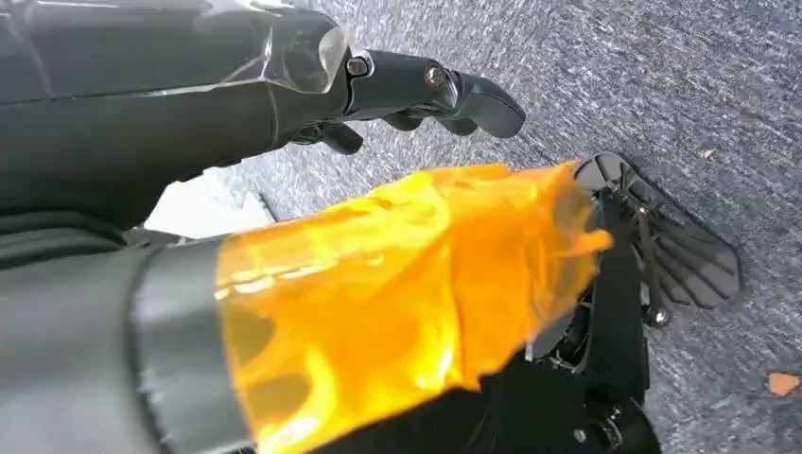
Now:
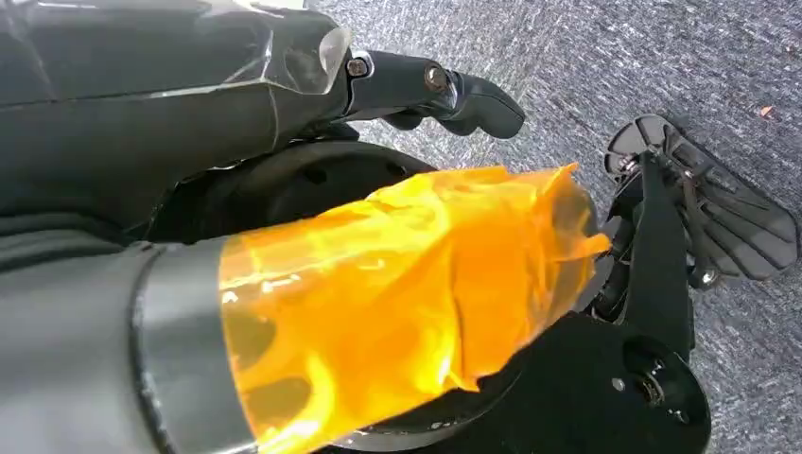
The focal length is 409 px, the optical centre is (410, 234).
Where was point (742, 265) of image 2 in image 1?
[693, 294]
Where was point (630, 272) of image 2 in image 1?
[590, 315]
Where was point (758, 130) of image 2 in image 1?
[702, 171]
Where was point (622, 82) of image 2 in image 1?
[582, 121]
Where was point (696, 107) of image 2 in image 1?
[648, 147]
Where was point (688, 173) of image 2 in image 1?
[643, 209]
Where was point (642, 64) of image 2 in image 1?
[600, 105]
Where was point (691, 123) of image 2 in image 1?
[645, 161]
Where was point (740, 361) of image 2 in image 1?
[694, 384]
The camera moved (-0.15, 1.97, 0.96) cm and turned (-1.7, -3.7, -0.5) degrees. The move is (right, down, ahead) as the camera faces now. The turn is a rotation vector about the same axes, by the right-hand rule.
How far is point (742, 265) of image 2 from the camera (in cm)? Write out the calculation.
In image 1: (693, 294)
Lens distortion: small
With the camera's turn undone = (693, 294) rotated by (1.7, 3.7, 0.5) degrees = (732, 287)
Parallax in y = 287 − 265 = 22 px
Pixels from centre = 287 − 234 = 53 px
Depth = (focal length × move down − pixels from centre × move ahead) / parallax = (409 × 1.97 − 53 × 0.96) / 22 = (805.73 − 50.88) / 22 = 754.85 / 22 = 34.3 cm
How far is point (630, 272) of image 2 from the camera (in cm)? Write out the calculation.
In image 1: (590, 315)
Lens distortion: small
With the camera's turn undone = (590, 315) rotated by (1.7, 3.7, 0.5) degrees = (621, 307)
Parallax in y = 307 − 272 = 35 px
Pixels from centre = 307 − 234 = 73 px
Depth = (focal length × move down − pixels from centre × move ahead) / parallax = (409 × 1.97 − 73 × 0.96) / 35 = (805.73 − 70.08) / 35 = 735.65 / 35 = 21.0 cm
